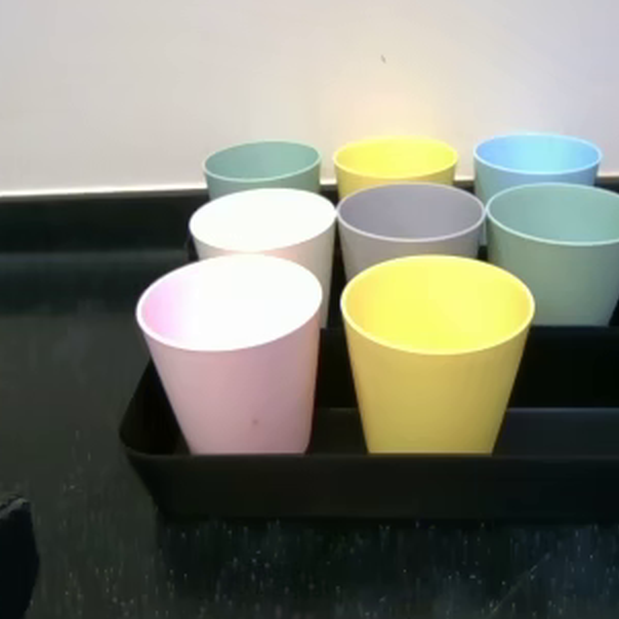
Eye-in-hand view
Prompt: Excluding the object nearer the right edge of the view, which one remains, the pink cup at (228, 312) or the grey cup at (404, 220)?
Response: The pink cup

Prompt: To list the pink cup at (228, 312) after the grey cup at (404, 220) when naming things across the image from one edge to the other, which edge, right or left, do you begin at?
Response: Right

